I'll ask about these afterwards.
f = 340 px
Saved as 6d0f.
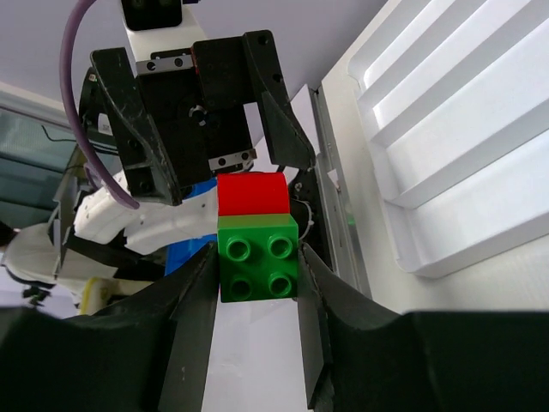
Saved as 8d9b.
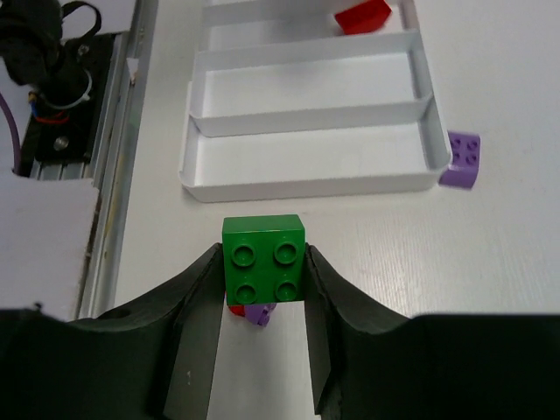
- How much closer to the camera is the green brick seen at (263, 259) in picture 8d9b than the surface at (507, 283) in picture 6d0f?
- 6.2 inches.
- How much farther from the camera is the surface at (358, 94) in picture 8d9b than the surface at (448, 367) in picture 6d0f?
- 14.7 inches.
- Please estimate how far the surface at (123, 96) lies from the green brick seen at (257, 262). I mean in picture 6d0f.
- 6.0 inches.
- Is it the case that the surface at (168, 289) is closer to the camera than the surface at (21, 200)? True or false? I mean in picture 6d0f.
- True.
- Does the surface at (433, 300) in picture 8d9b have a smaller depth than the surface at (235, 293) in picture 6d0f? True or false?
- False.
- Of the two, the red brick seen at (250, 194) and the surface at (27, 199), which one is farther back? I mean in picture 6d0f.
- The surface at (27, 199).
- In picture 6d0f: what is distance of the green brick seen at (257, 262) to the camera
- 5.2 inches.
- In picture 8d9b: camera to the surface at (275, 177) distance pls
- 15.0 inches.
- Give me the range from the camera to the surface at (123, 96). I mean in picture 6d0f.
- 8.4 inches.
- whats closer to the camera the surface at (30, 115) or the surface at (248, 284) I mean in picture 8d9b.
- The surface at (248, 284).
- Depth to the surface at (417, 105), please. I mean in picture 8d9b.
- 14.0 inches.
